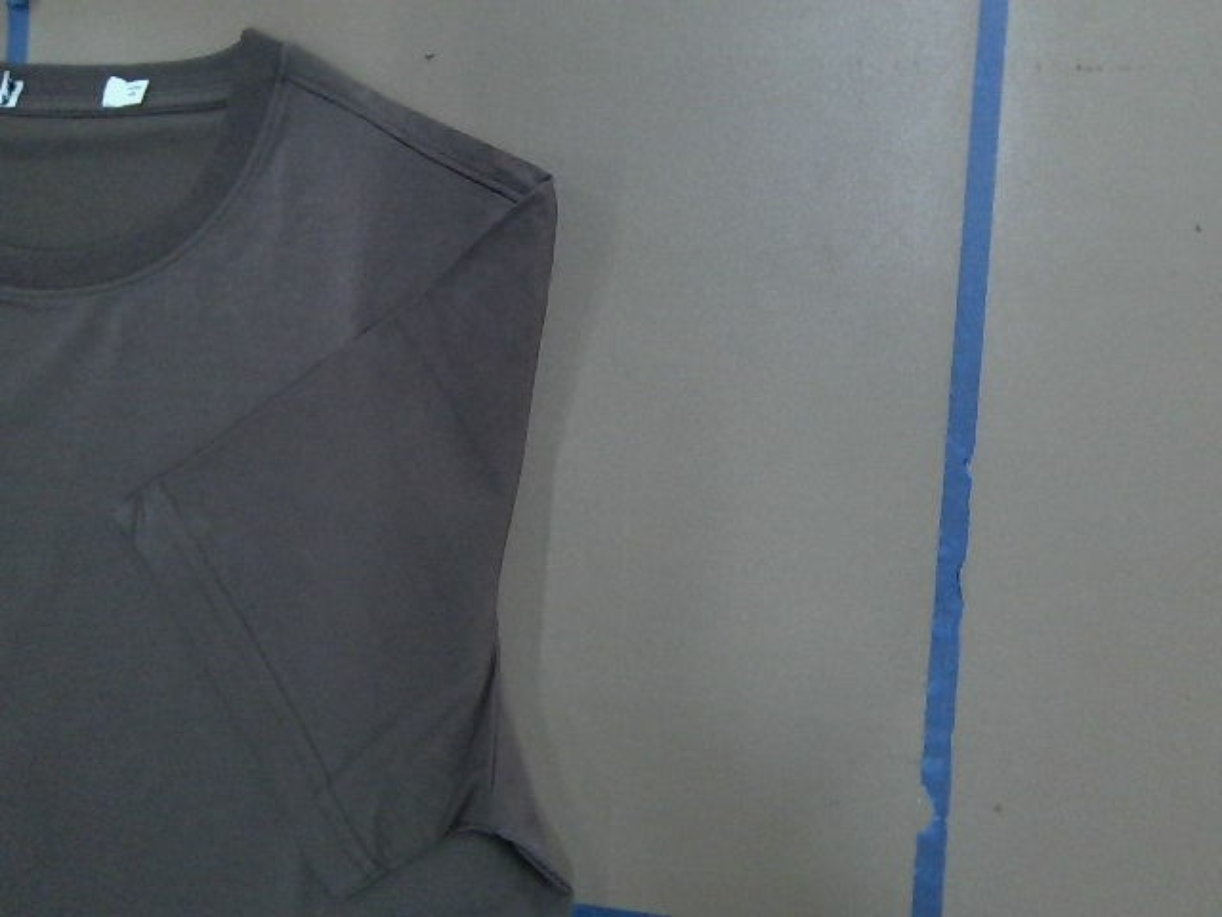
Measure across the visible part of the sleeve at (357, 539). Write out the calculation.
True size ≈ 15.1 cm
Edge pixels: (133, 543), (505, 537)
Size in pixels = √((505 - 133)² + (543 - 537)²) = 372 px
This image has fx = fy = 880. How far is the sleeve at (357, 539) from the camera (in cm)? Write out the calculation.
Distance from the camera = focal length · true size / size in pixels = 880 · 15.1 / 372 = 35.7 cm
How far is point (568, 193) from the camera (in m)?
0.34
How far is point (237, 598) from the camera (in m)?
0.34
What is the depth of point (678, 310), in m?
0.34
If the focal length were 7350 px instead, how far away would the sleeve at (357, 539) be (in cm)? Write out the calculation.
Distance from the camera = focal length · true size / size in pixels = 7350 · 15.1 / 372 = 298.3 cm
